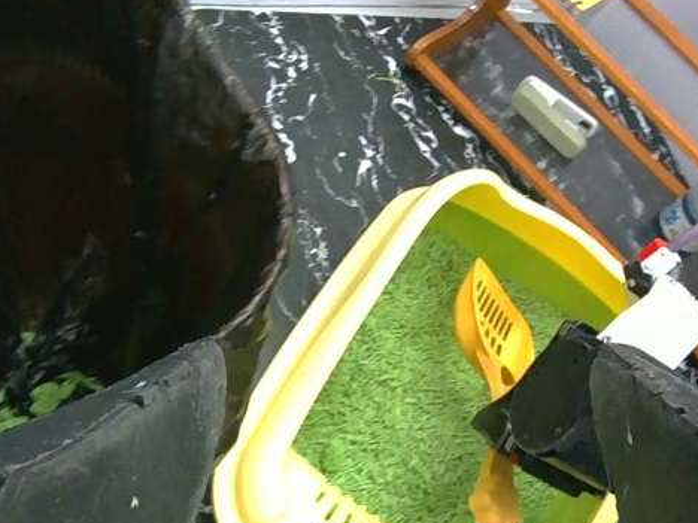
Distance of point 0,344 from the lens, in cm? Point 0,344 sits about 45.1 centimetres away.
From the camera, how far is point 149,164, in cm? Looks like 35.4 centimetres.
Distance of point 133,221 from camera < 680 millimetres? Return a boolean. True
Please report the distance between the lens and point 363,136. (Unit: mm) 692 millimetres, roughly.
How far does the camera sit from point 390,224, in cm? The depth is 52.1 centimetres.
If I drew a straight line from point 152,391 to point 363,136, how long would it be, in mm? Close to 599 millimetres.
